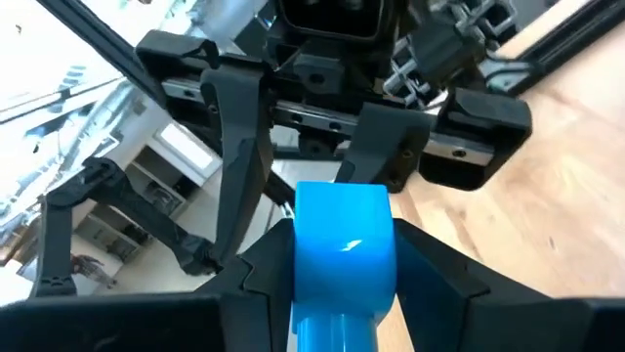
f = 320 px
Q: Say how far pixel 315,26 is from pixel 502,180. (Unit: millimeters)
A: Roughly 330 mm in a straight line.
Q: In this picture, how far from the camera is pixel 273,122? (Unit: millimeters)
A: Roughly 168 mm from the viewpoint.
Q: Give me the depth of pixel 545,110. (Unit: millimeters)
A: Approximately 398 mm.
